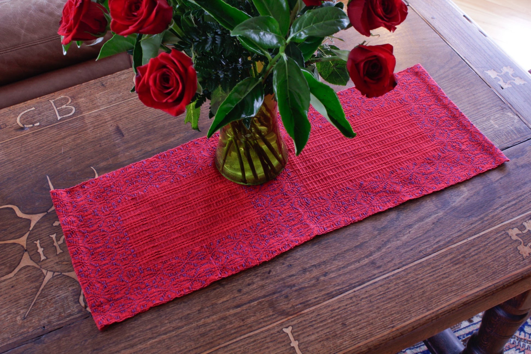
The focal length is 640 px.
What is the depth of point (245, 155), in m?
1.125
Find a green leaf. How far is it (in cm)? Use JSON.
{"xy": [292, 100], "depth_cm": 88.4}
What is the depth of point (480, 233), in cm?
110.5
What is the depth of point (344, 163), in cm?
120.6
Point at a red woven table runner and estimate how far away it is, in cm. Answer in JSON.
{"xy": [258, 224], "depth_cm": 113.2}
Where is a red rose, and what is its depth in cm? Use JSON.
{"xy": [167, 82], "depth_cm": 85.6}
